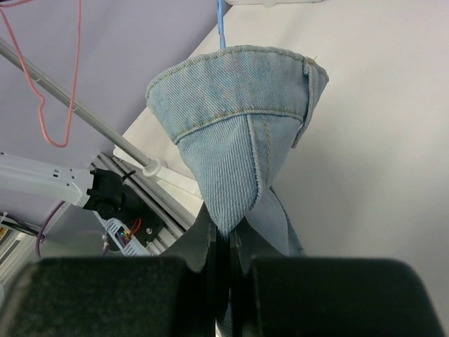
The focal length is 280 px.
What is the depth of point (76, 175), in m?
0.529
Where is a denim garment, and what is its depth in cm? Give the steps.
Location: (234, 107)
Opposite edges: (215, 223), (243, 45)
Apparent size = √((243 − 215)² + (223 − 45)²) = 180 px
Physical size ≈ 7.6 cm
Distance = focal length × physical size ÷ apparent size = 280 × 7.6 ÷ 180 = 11.8 cm
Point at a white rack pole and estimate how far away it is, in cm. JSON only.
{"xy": [43, 80], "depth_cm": 45.3}
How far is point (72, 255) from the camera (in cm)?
70.7
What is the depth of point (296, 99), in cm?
12.9
